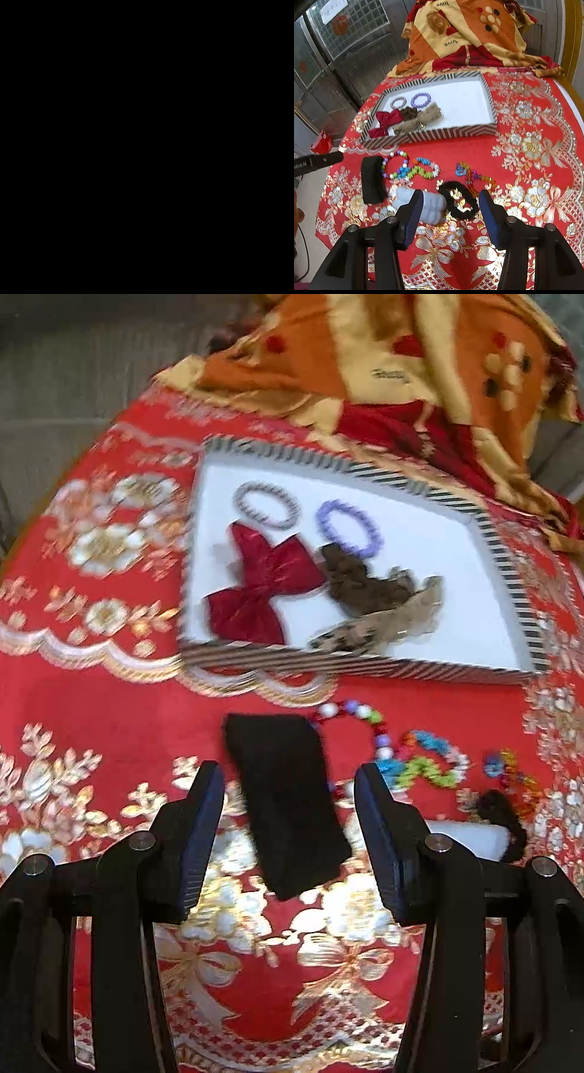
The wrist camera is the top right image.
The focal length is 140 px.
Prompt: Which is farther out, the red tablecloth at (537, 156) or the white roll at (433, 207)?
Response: The red tablecloth.

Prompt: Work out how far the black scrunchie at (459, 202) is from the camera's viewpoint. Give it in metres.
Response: Approximately 0.211 metres.

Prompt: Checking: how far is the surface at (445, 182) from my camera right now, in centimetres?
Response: Approximately 23.6 centimetres.

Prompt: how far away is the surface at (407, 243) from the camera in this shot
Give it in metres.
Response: Approximately 0.062 metres.

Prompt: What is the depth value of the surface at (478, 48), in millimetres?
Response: Approximately 442 millimetres.

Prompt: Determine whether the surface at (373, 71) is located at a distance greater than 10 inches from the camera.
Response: Yep.

